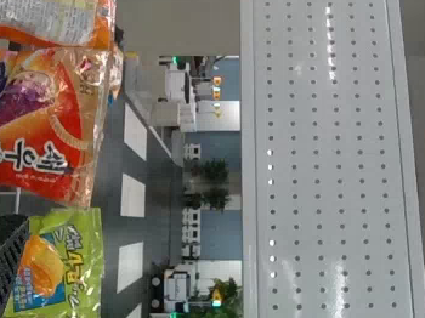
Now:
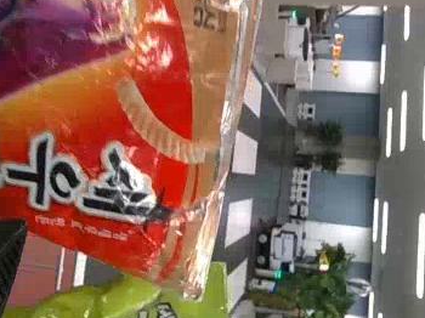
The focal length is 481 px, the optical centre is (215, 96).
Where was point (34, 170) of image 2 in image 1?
[16, 153]
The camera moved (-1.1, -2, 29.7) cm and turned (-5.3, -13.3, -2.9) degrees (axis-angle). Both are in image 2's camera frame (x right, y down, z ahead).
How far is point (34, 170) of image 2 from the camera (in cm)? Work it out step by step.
Same point in image 1: (16, 153)
Lens distortion: small
Without the rotation = (16, 153) rotated by (5.3, 13.3, 2.9) degrees = (137, 99)
Shift in x = 137 − 34 = 103 px
Pixels from centre = 137 − 215 = -78 px
Depth = (focal length × move right − pixels from centre × move ahead) ÷ shift = (481 × (-1.1) − (-78) × 29.7) ÷ 103 = (-529.1 − (-2316.6)) ÷ 103 = 1787.5 ÷ 103 = 17.4 cm
